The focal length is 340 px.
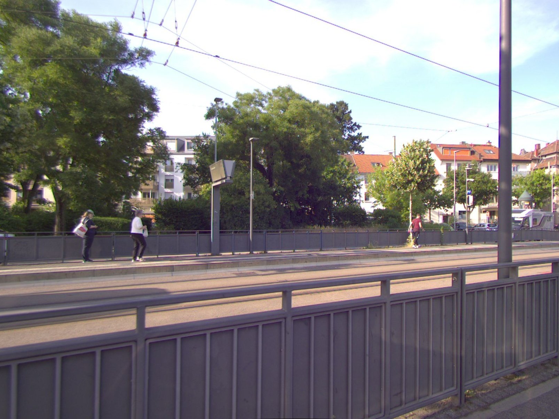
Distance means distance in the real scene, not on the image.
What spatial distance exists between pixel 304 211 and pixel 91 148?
57.0ft

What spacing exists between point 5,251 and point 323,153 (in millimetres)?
18081

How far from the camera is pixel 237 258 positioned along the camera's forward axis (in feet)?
36.7

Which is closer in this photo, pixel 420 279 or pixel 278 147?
pixel 420 279

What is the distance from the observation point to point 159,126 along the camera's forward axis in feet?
64.5

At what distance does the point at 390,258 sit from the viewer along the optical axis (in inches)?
541

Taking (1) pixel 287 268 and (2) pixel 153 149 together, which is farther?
(2) pixel 153 149

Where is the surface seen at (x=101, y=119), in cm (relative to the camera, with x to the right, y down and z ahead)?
(-856, -416, 1713)

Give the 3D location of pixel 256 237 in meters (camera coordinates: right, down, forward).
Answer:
(-0.96, 1.14, 14.55)

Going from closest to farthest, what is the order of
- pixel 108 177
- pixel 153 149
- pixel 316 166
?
1. pixel 153 149
2. pixel 108 177
3. pixel 316 166

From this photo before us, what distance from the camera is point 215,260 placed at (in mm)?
10822

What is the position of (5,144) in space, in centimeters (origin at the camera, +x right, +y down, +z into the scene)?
(-782, -178, 1028)

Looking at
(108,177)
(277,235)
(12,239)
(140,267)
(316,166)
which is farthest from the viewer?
(316,166)

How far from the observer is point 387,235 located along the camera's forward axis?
18.0 meters

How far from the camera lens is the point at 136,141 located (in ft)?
61.7

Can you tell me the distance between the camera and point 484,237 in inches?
864

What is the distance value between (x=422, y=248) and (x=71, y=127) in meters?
18.4

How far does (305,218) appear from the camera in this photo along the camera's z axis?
31796 mm

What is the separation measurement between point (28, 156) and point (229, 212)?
34.9ft

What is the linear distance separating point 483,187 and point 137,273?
5483 cm

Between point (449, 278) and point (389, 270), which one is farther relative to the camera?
point (389, 270)

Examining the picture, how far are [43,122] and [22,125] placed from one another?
7.53m

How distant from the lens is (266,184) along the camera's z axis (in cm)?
2883
